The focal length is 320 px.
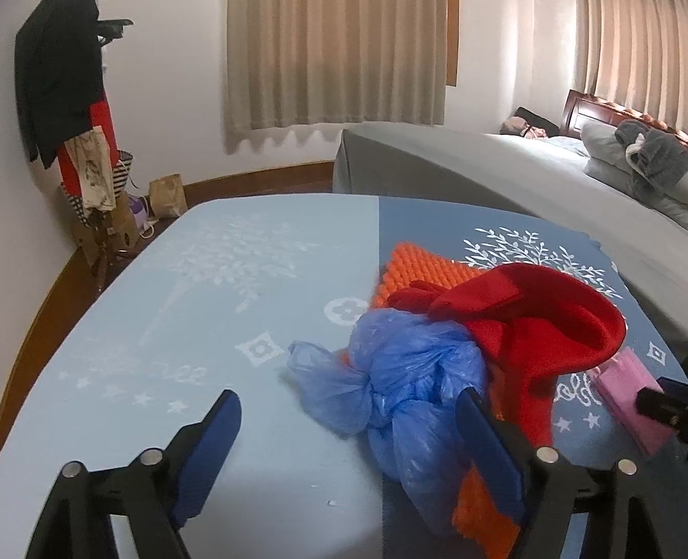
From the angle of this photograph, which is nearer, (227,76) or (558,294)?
(558,294)

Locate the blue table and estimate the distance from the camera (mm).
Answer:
(245,494), 116 mm

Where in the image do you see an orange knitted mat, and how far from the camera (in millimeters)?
[425,270], 234 millimeters

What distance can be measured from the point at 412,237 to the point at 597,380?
8.90 inches

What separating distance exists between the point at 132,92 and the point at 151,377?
2.000 metres

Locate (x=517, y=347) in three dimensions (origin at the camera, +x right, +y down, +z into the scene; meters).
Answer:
(0.075, 0.028, 0.118)

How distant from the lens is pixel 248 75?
1511 millimetres

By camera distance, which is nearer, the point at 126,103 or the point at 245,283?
the point at 245,283

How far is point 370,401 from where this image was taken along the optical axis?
0.132m

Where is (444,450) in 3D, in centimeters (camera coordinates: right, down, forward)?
(3.9, 6.5, 10.3)

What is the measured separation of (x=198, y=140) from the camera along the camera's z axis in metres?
1.663

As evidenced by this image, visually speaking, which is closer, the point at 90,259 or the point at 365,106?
the point at 90,259

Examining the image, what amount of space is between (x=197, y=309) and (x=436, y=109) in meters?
2.339

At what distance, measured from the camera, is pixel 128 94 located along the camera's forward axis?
129.2cm

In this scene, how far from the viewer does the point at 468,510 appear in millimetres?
80

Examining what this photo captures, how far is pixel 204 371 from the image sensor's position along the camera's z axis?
17.7cm

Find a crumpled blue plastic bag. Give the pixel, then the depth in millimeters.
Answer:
(402, 393), 125 millimeters

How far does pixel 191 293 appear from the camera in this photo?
24.5cm

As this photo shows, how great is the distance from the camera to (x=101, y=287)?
102.8 centimetres

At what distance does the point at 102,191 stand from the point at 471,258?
130.2 centimetres
